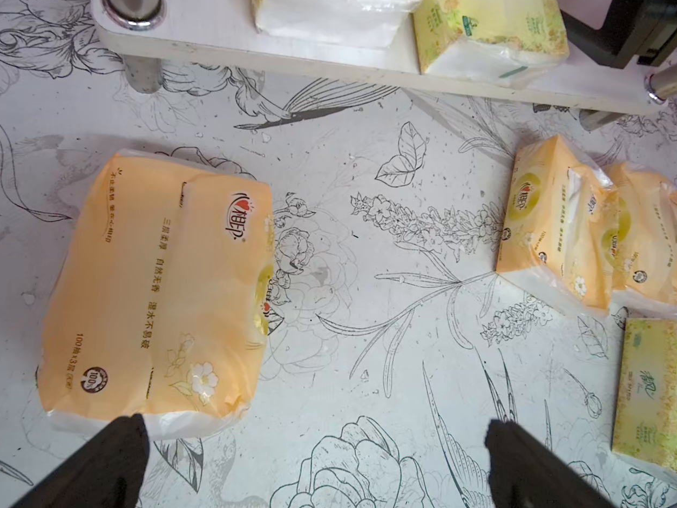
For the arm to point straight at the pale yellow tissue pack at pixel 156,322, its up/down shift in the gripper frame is 3 centimetres down.
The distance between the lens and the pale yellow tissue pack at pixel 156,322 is 18 centimetres.
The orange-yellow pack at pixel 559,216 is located 31 centimetres from the end effector's fingertips.
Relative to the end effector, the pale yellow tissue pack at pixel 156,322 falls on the left.
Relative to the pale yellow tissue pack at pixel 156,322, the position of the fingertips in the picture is lower.
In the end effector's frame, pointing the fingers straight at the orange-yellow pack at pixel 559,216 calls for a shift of 21 centimetres right and 4 centimetres down.
